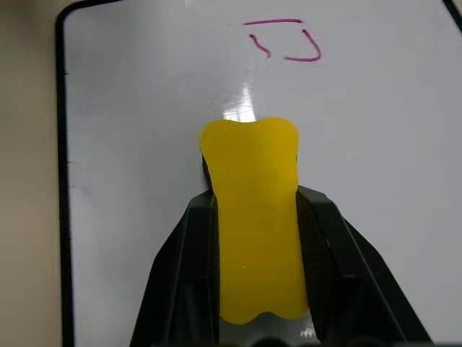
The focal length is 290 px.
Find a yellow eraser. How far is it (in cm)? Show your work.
Location: (254, 196)
Opposite edges: (248, 122), (258, 314)
Apparent size = sqrt((258 - 248)**2 + (314 - 122)**2) = 192 px
Actual size ~ 6.2 cm
Depth = focal length * actual size / apparent size = 290 * 6.2 / 192 = 9.4 cm
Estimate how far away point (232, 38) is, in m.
0.151
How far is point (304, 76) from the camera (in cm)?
14.4
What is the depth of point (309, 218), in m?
0.079
